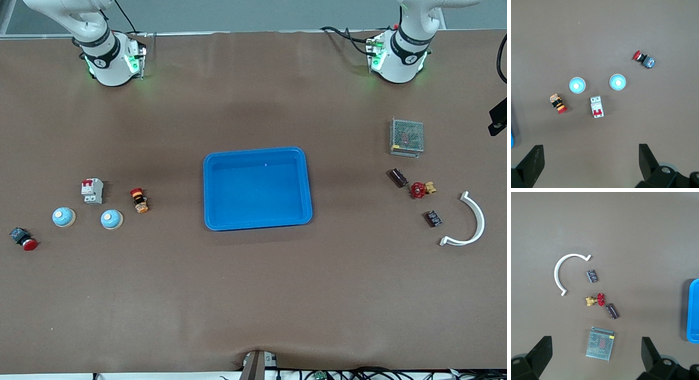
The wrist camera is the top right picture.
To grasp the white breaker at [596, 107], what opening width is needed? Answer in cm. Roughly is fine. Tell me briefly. The white breaker at [596, 107] has a width of 4 cm.
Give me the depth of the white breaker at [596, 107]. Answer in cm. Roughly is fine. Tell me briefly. The white breaker at [596, 107] sits 59 cm from the camera.
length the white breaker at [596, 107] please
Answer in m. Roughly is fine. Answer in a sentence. Based on the photo, the length of the white breaker at [596, 107] is estimated at 0.08 m.
